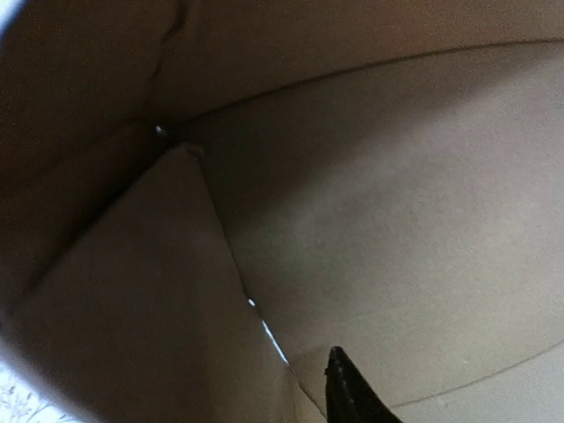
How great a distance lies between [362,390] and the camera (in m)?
0.07

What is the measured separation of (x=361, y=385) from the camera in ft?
0.22

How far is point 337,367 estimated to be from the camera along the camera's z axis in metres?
0.08

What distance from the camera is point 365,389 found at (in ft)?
0.22

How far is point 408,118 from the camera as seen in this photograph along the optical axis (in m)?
0.08
